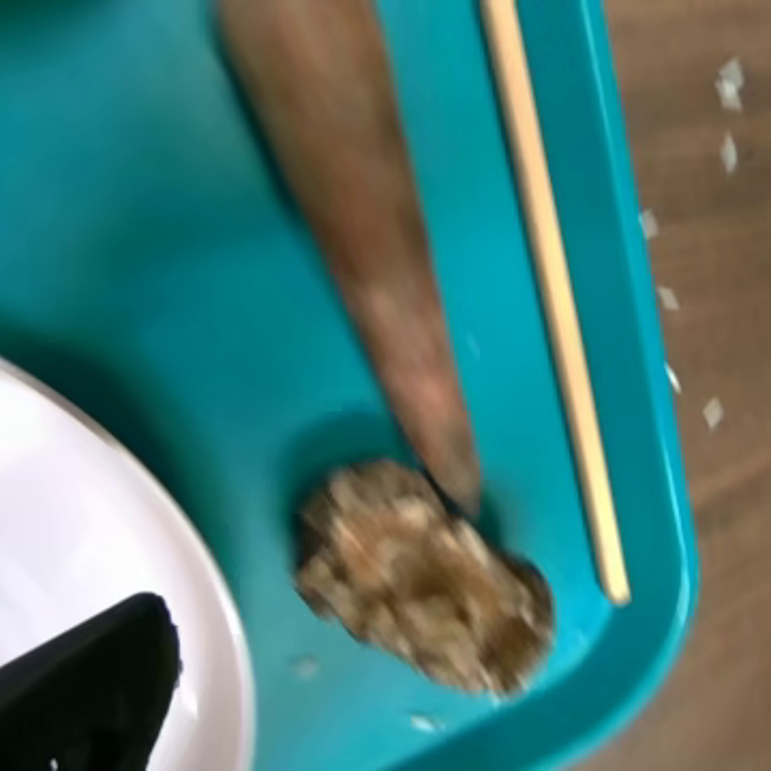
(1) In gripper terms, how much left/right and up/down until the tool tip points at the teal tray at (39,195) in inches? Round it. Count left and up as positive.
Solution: 3, 2
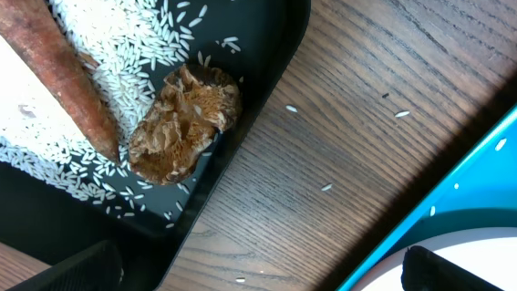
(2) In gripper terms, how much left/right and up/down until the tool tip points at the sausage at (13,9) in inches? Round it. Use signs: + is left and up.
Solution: 4, 3
